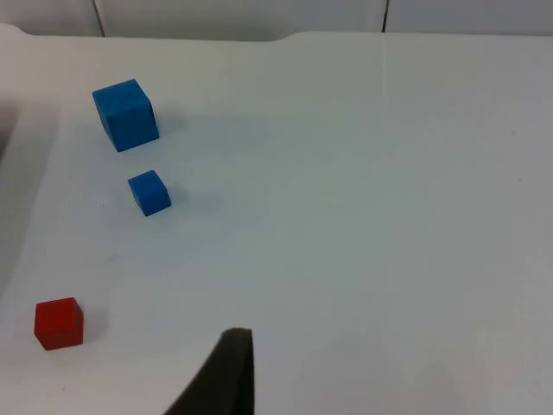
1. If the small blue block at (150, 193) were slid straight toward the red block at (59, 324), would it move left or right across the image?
left
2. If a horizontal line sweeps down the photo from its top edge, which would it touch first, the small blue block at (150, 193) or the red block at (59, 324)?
the small blue block
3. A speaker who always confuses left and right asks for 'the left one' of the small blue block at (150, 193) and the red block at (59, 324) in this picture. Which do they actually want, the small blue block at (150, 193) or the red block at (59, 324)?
the small blue block
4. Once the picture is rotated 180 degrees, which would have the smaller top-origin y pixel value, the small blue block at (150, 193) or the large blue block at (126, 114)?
the small blue block
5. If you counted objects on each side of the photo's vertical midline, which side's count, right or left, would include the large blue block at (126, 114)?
left
